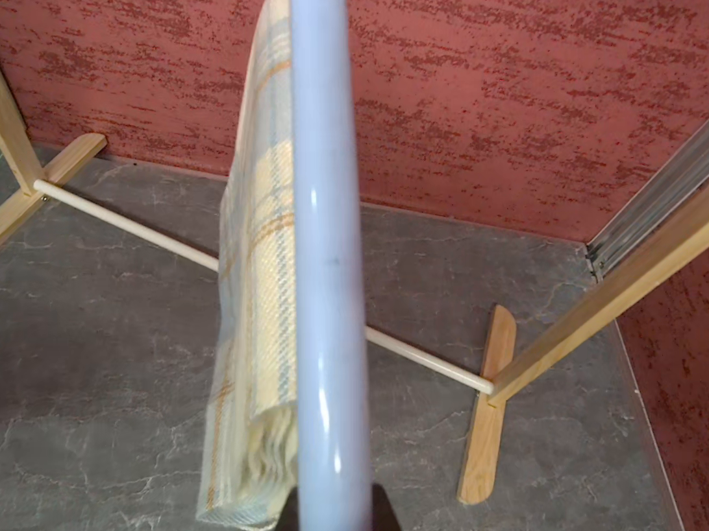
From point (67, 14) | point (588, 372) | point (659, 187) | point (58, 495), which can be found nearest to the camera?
point (58, 495)

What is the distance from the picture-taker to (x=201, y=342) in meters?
0.472

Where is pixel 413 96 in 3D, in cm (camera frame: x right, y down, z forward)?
(7.0, -19.0, 52.9)

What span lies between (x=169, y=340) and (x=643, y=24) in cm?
58.1

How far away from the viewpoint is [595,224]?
677mm

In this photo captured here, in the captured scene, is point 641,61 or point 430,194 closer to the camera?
point 641,61

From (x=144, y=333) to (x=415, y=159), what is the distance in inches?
15.57

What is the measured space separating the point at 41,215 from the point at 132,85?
0.187 m

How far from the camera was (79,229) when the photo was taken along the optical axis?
0.515 m

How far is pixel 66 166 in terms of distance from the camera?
547 mm

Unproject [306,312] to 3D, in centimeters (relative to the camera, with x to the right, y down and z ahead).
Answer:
(-0.7, 0.6, 6.3)

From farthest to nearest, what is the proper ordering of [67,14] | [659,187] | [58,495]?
[659,187] > [67,14] > [58,495]

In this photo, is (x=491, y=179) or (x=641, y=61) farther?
(x=491, y=179)

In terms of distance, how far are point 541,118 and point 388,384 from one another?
35.1cm

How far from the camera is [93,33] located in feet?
1.586

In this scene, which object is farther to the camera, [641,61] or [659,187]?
[659,187]

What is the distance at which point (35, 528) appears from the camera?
352 mm

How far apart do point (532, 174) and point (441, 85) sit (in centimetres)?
18.9

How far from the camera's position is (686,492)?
0.524m

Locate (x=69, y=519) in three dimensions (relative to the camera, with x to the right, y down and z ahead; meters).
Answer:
(-0.244, 0.202, 0.361)

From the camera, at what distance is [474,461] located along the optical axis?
17.76 inches

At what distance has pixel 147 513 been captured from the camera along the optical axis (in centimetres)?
37.5

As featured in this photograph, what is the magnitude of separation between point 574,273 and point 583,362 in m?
0.132
